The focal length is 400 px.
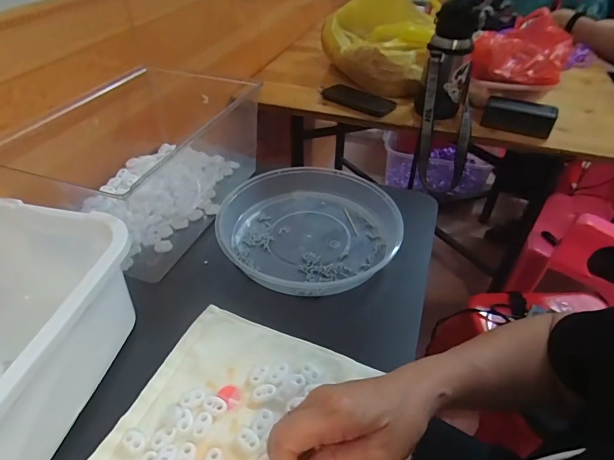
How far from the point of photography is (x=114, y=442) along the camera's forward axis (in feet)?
1.100

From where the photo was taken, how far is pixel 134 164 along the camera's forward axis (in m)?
0.617

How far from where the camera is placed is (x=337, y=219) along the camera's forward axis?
1.865 feet

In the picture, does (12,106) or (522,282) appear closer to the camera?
(12,106)

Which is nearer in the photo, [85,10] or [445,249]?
[85,10]

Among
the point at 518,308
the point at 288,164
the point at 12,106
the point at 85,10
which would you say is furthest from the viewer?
the point at 288,164

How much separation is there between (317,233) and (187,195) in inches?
7.98

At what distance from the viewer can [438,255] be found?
1.558 meters

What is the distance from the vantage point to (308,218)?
22.37 inches

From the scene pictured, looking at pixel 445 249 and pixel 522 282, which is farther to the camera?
pixel 445 249

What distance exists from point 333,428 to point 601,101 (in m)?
1.057

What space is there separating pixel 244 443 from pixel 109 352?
170 millimetres

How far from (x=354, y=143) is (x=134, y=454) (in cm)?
190.1

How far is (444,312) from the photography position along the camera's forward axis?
1410 mm

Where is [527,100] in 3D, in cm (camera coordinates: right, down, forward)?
(45.6, -26.8, 82.0)

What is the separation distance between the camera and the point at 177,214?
0.556m

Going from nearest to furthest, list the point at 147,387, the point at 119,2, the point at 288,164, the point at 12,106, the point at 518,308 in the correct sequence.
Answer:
1. the point at 147,387
2. the point at 12,106
3. the point at 119,2
4. the point at 518,308
5. the point at 288,164

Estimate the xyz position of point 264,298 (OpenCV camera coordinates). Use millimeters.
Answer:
(-51, 82, 473)

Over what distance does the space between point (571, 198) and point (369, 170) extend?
1.050 meters

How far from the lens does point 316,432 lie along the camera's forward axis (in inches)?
10.07

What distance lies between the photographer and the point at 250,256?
1.659 feet

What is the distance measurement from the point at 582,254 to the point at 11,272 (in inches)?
49.23

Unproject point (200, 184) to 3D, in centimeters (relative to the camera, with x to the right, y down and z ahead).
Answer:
(-16.3, -6.9, 60.9)
